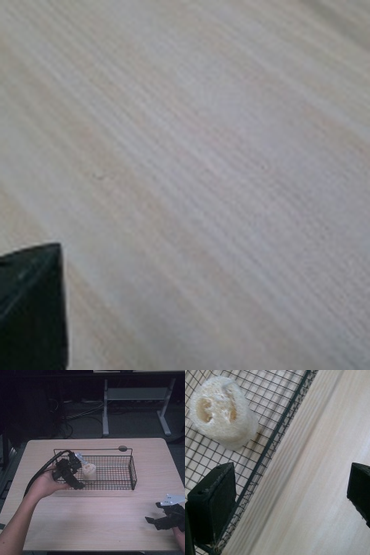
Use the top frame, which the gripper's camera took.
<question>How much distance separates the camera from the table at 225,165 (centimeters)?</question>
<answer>16.0 centimeters.</answer>
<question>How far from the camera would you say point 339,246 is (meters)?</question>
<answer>0.144 meters.</answer>
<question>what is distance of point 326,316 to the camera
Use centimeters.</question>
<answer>13.5 centimeters.</answer>
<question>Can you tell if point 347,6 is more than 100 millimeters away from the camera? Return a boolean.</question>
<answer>True</answer>
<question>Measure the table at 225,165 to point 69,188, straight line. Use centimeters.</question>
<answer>4.3 centimeters.</answer>
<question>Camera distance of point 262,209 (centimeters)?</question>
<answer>15.2 centimeters.</answer>
